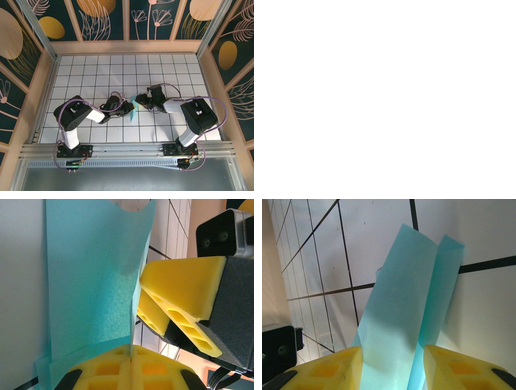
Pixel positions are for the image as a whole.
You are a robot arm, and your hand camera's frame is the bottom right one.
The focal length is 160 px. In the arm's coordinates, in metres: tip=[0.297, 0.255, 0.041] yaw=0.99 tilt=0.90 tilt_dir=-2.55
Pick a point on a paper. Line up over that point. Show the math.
Paper: at (400, 298)
Going straight down, the gripper lands at: (392, 354)
Offset right in the image ≈ 0.002 m
Offset up in the image ≈ 0.033 m
Image right, in the arm's axes = (cos(yaw), sin(yaw)) = (cos(0.99), sin(0.99)) = (0.549, 0.836)
Image up, in the arm's axes = (-sin(yaw), cos(yaw)) = (-0.836, 0.549)
Move = offset right × image right + offset up × image up = 0.002 × (0.549, 0.836) + 0.033 × (-0.836, 0.549) = (-0.026, 0.020) m
Target = tip + move = (0.297, 0.255) + (-0.026, 0.020) = (0.271, 0.275) m
Length of the move = √((-0.026)² + 0.020²) = 0.033 m
Lined up already (within 0.02 m)? 0.033 ≥ 0.02, so no
